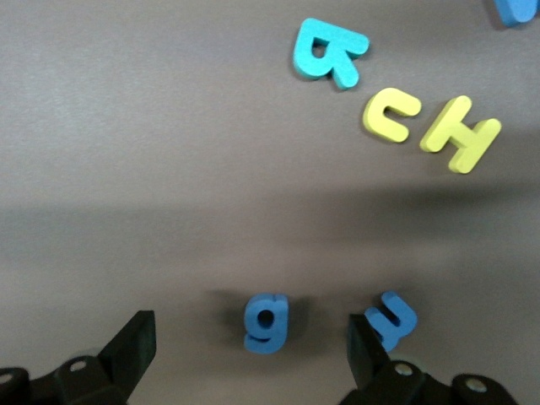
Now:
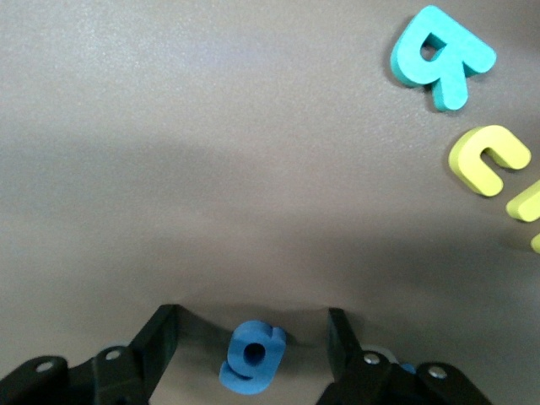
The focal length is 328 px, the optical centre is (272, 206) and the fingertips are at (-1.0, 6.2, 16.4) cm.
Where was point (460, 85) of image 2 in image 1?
[350, 67]
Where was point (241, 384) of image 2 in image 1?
[263, 346]
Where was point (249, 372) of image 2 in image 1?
[266, 334]
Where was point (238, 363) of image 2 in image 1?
[255, 330]
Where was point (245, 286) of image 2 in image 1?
[244, 269]
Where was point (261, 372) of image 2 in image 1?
[275, 333]
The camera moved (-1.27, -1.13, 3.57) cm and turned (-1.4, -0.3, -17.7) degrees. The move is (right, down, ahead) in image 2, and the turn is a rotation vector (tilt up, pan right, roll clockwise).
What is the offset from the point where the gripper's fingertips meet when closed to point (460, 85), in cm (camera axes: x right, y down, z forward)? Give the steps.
In image 1: (350, 67)
Lens distortion: small
With the camera's turn undone = (350, 67) rotated by (1.4, 0.3, 17.7) degrees = (393, 88)
Shift in x = 393 - 460 = -67 px
Pixels from centre = 393 - 272 = 121 px
Depth = (focal length × move right - pixels from centre × move ahead) / shift = (328 × (-1.27) - 121 × 3.57) / (-67) = (-416.56 - 431.97) / (-67) = -848.53 / (-67) = 12.7 cm
Right of the camera = (x - centre x) × depth / focal length = (460 - 272) × 12.7 / 328 = 7.3 cm
Down from the camera = (y - centre y) × depth / focal length = (85 - 206) × 12.7 / 328 = -4.7 cm
Offset = (right, down, depth) - fingertips = (7.3, -4.7, 12.7) - (-1.0, 6.2, 16.4) = (8.3, -10.9, -3.7) cm
Between the fingers? no
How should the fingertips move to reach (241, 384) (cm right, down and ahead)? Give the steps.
In image 1: (263, 346)
Lens distortion: small
With the camera's turn undone = (263, 346) rotated by (1.4, 0.3, 17.7) degrees = (224, 328)
Shift in y = 328 - 384 = -56 px
Pixels from centre = 328 - 206 = 122 px
Depth = (focal length × move down - pixels from centre × move ahead) / shift = (328 × (-1.13) - 122 × 3.57) / (-56) = (-370.64 - 435.54) / (-56) = -806.18 / (-56) = 14.4 cm
Right of the camera = (x - centre x) × depth / focal length = (241 - 272) × 14.4 / 328 = -1.4 cm
Down from the camera = (y - centre y) × depth / focal length = (384 - 206) × 14.4 / 328 = 7.8 cm
Offset = (right, down, depth) - fingertips = (-1.4, 7.8, 14.4) - (-1.0, 6.2, 16.4) = (-0.4, 1.6, -2.0) cm
Between the fingers? maybe
